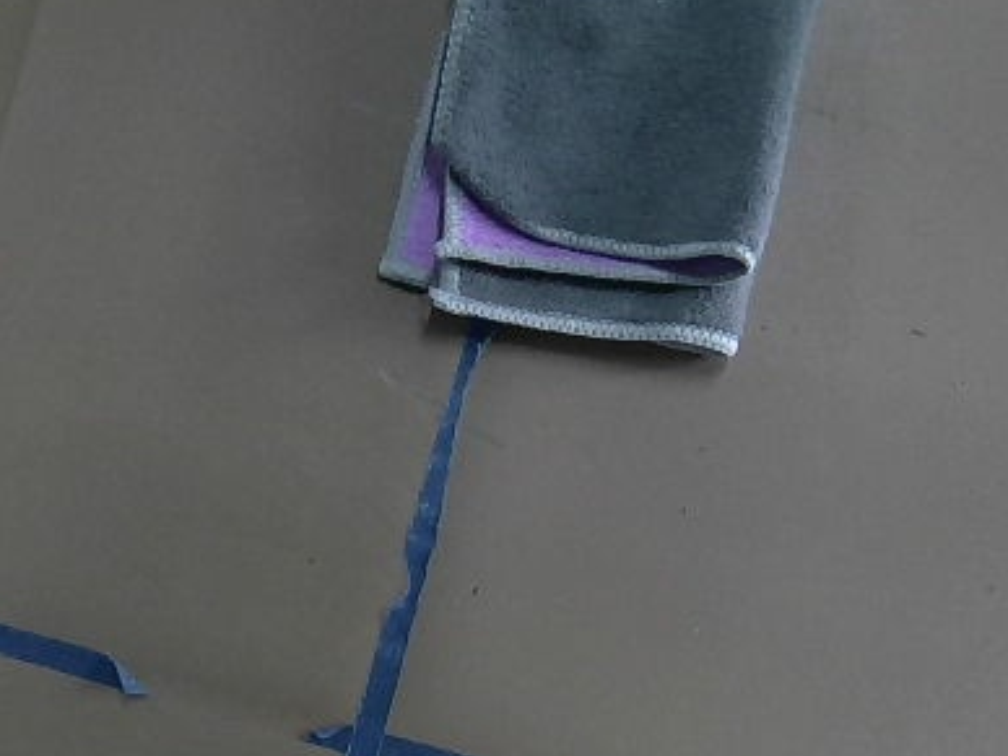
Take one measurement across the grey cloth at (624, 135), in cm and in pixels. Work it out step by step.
Physical size ~ 11.5 cm
Endpoints: (428, 95), (779, 167)
Size in pixels = sqrt((779 - 428)**2 + (167 - 95)**2) = 358 px
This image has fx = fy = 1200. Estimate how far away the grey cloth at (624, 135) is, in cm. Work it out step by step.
Depth = focal length * physical size / size in pixels = 1200 * 11.5 / 358 = 38.5 cm
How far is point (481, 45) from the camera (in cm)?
39.4
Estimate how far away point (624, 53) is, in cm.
39.4
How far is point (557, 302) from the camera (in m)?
0.393
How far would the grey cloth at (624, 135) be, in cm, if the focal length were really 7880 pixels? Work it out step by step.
Depth = focal length * physical size / size in pixels = 7880 * 11.5 / 358 = 253.1 cm
